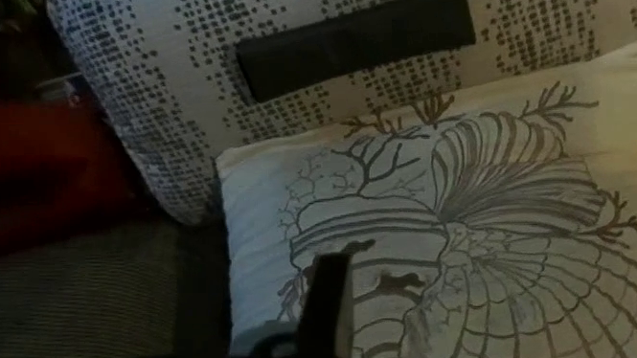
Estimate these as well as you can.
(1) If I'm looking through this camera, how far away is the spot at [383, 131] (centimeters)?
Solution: 62.6
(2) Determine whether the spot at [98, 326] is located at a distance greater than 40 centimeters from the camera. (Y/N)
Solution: Y
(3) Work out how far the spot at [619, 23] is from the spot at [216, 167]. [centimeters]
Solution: 38.3
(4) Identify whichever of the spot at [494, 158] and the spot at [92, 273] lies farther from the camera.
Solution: spot at [92, 273]
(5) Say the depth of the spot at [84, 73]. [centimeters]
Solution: 67.4
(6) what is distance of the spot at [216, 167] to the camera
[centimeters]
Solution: 68.1
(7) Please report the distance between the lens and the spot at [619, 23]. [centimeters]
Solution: 56.6
